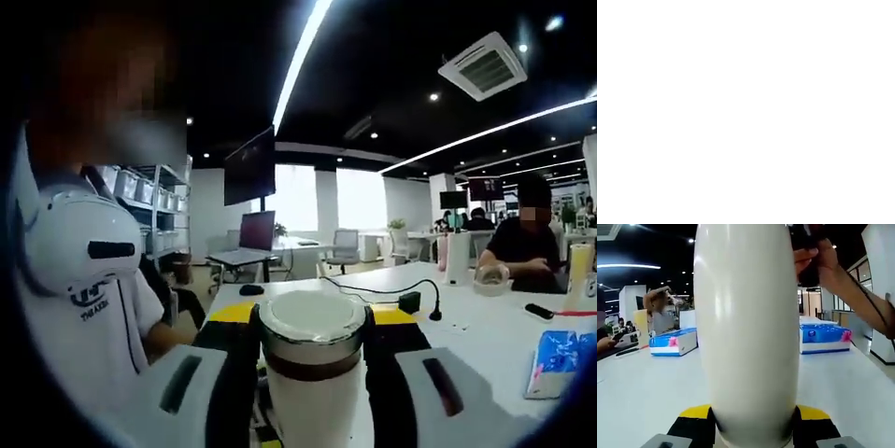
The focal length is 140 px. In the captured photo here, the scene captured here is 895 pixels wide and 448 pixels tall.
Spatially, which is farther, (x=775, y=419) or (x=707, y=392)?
(x=707, y=392)

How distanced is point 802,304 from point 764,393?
515.8cm

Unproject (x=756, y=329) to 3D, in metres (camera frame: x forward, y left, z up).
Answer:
(0.062, -0.005, 0.003)

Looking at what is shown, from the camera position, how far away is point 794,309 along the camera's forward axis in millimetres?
69

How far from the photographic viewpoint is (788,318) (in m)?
0.066

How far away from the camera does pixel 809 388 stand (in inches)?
6.21

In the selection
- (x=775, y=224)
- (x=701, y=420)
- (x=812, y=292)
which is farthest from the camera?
(x=812, y=292)

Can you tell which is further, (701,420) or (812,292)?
(812,292)

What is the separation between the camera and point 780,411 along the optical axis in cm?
7.1

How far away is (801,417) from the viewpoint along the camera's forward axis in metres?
0.075

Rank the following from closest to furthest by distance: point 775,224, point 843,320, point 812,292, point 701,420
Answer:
point 775,224
point 701,420
point 843,320
point 812,292

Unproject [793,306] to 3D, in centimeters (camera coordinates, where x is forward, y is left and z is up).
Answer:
(6.8, -2.4, 1.5)

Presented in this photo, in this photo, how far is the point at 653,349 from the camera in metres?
0.368

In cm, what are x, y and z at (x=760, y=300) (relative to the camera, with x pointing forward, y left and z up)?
(6.0, -0.6, 1.6)

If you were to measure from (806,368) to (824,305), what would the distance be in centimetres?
535.8

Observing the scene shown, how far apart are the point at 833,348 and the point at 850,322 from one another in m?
3.843

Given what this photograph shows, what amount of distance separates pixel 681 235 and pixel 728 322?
3626mm

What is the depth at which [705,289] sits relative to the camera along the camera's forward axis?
66 millimetres

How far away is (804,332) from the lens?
27.5 cm

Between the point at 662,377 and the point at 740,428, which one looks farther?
the point at 662,377

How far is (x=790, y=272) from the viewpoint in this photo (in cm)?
6.5

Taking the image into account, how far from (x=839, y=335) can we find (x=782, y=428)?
0.909 feet

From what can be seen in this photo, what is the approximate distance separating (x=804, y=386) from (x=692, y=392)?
0.505ft
